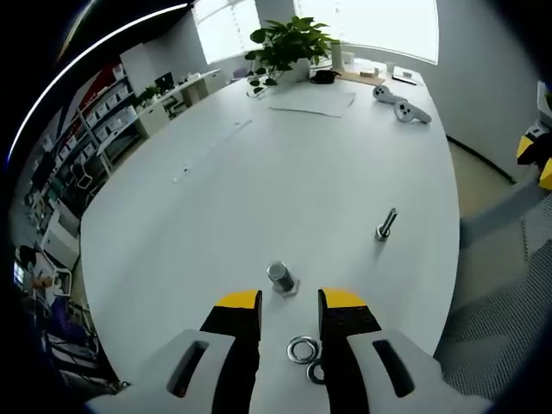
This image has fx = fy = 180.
The scene depth at the upright silver threaded stud at (x=280, y=276) is 0.159 meters.
The big white round desk at (x=259, y=172) sits 0.346 meters from the camera.
The distance from the camera to the spot at (x=334, y=147) is 0.361 meters.
In the comparison between the spot at (x=180, y=272) and the spot at (x=173, y=72), the closer to the camera is the spot at (x=180, y=272).
